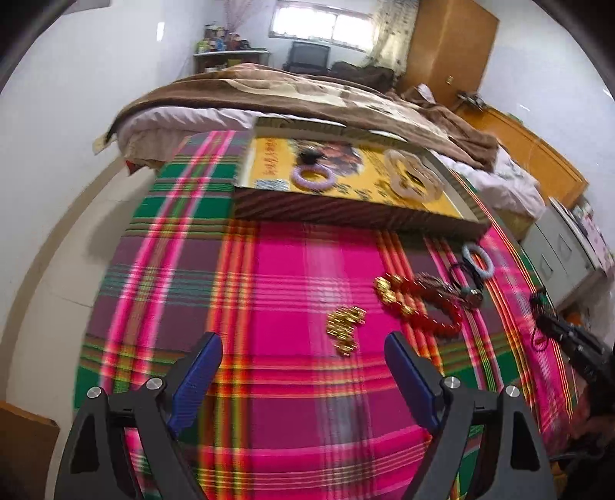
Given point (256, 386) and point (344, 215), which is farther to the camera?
point (344, 215)

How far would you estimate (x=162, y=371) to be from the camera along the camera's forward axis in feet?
0.389

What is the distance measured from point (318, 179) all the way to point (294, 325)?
0.187 metres

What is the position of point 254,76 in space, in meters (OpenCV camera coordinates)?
(-0.236, -0.908, 0.820)

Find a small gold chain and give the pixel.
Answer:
(345,325)

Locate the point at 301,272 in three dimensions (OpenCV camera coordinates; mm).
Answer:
(-3, 3, 186)

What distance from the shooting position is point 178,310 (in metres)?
0.147

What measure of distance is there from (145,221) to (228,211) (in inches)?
3.44

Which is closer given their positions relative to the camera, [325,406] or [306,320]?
[325,406]

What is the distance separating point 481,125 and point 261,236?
7.240 ft

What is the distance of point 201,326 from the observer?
0.144 metres

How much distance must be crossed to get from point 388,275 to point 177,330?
0.168 meters

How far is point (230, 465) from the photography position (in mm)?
93

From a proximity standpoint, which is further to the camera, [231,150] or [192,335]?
[231,150]

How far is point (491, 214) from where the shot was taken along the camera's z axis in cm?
34.8

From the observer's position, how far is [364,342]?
0.157 meters

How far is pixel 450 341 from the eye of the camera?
6.54 inches

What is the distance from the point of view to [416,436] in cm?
11.5
